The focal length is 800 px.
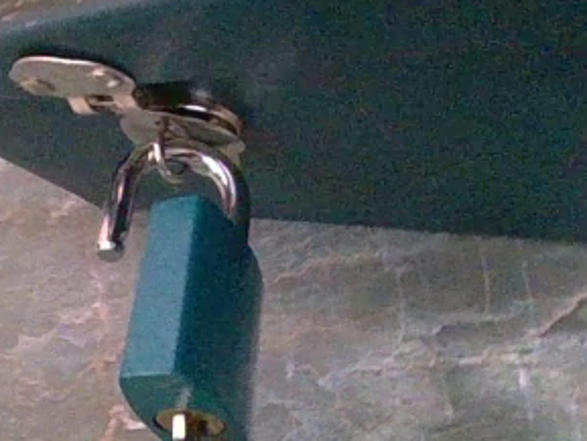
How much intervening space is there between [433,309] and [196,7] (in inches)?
2.82

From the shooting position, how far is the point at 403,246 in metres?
0.142

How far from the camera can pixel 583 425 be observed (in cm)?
11.5

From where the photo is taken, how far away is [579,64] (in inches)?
2.99

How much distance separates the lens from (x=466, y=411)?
0.410ft

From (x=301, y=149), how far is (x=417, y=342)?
40mm

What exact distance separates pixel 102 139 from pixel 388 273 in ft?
0.180

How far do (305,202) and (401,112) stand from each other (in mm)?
48

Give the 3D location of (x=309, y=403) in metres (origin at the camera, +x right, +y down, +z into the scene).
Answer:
(0.003, 0.032, 0.142)

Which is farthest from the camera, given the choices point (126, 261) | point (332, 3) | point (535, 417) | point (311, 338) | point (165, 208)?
point (126, 261)

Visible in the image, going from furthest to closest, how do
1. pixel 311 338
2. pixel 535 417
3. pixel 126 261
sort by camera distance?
pixel 126 261
pixel 311 338
pixel 535 417

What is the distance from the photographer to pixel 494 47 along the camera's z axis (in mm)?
76

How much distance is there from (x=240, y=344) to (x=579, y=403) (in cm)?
5.2

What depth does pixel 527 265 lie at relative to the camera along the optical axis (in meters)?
0.128

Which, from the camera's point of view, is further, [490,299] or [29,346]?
[29,346]

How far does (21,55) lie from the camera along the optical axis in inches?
4.15

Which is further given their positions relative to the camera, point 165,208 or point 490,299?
point 490,299

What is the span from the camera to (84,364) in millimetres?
181

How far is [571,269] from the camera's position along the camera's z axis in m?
0.124

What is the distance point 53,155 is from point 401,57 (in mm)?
89

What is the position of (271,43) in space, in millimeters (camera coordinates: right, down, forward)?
(-3, -19, 87)

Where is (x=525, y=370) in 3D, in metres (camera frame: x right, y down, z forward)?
(0.034, 0.022, 0.122)

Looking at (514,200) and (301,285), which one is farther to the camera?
(301,285)
